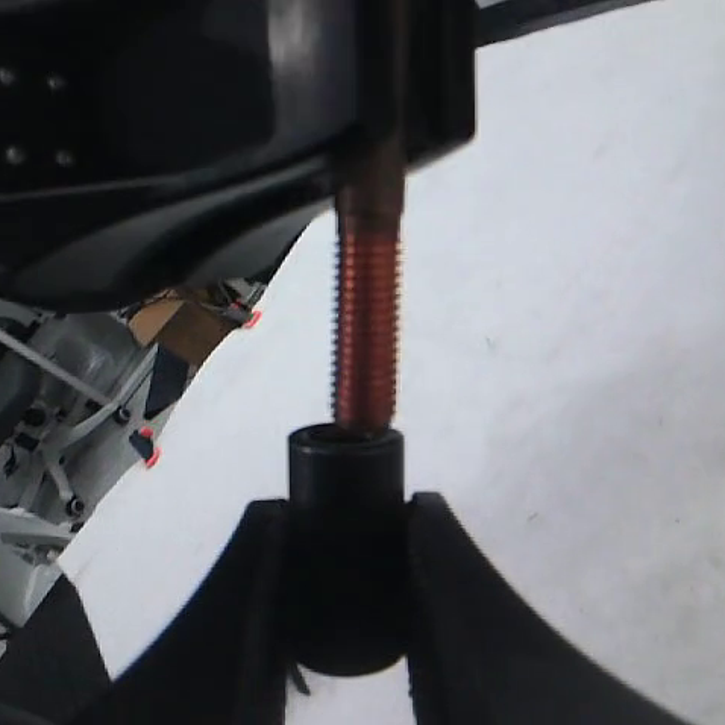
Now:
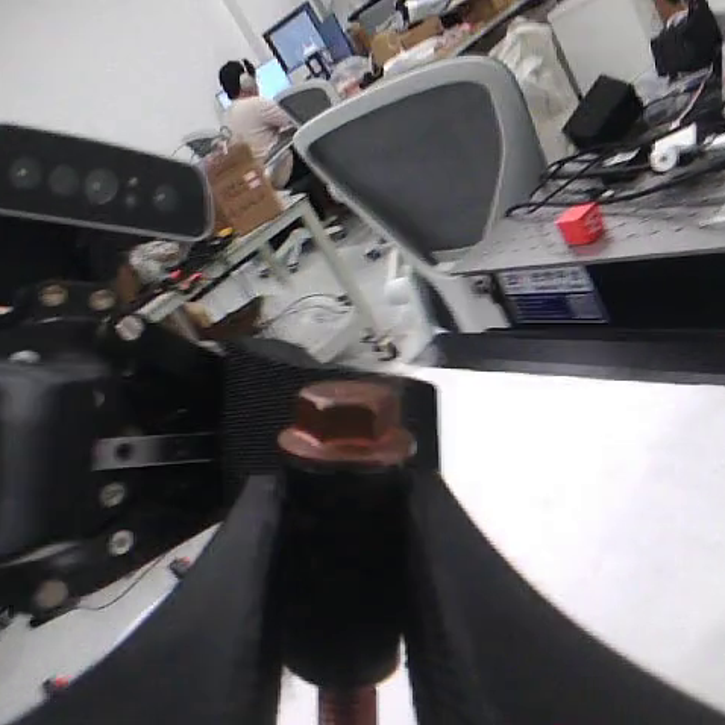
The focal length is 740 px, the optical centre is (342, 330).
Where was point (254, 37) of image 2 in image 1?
out of view
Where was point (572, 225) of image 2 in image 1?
out of view
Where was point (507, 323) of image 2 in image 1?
out of view
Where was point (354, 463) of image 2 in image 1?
moved
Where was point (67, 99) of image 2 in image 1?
out of view
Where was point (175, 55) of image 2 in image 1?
out of view
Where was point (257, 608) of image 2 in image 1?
on the gripper
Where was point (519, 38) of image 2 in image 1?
out of view
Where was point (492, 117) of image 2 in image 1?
out of view
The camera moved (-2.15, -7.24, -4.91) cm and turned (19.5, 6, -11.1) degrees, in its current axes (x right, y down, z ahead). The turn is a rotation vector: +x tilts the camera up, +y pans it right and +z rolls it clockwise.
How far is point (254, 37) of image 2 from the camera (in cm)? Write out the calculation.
Same point in image 1: out of view, so can't triangulate
Depth ≈ 429.0 cm
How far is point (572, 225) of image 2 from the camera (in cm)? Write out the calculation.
Same point in image 1: out of view, so can't triangulate
Depth ≈ 80.9 cm
